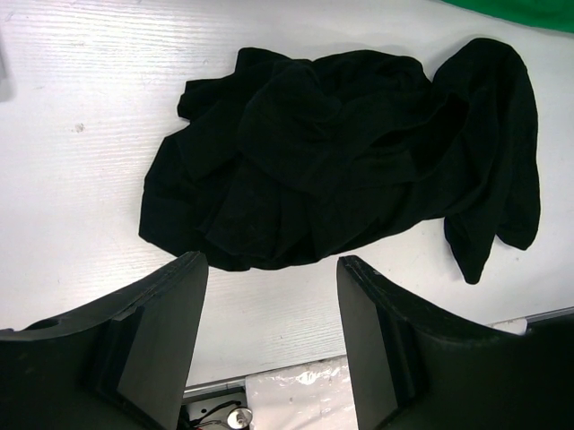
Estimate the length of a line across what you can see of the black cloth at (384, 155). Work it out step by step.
Actual size ≈ 39.1 cm
Endpoints: (161, 144), (536, 163)
Size in the image = √((536 − 161)² + (163 − 144)²) = 375 px
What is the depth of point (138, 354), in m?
0.083
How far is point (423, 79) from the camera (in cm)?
33.7
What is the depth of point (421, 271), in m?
0.436
